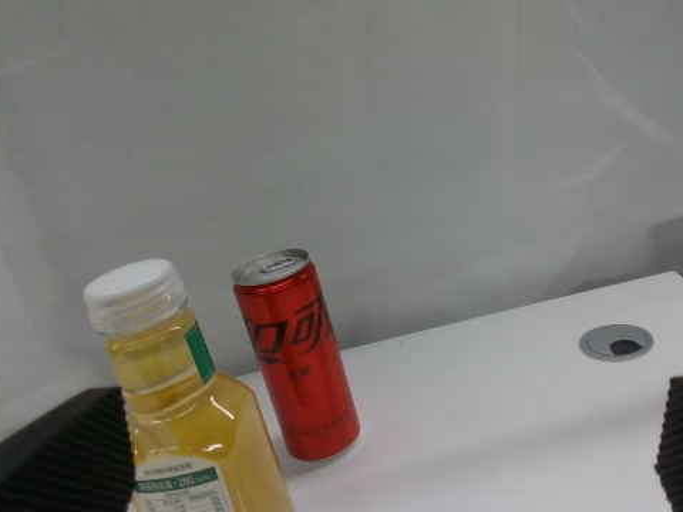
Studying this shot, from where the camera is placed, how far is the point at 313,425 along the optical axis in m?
0.45

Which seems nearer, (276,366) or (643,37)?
(276,366)

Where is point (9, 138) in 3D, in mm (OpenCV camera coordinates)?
(-277, -98, 551)

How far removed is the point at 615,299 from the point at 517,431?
0.708 feet

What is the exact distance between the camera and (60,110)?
54.8 cm

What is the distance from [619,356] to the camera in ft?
1.64

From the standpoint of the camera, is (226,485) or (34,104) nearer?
(226,485)

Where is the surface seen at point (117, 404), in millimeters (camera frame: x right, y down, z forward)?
(-39, 26, 115)

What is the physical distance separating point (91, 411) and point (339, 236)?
0.51m

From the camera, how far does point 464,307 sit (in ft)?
2.14

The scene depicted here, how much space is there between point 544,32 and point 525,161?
11.7cm

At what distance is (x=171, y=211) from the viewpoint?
58.9 cm

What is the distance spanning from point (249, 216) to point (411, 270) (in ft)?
0.54

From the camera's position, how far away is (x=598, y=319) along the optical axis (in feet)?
1.86

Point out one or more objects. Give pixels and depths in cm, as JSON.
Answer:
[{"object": "can", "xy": [295, 353], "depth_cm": 42.9}, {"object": "small round grey grommet", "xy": [616, 342], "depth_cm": 52.1}, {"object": "yellow bottle", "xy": [185, 413], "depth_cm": 29.1}]

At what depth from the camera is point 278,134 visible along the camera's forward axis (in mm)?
574

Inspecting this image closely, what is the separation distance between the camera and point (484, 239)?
0.63 meters
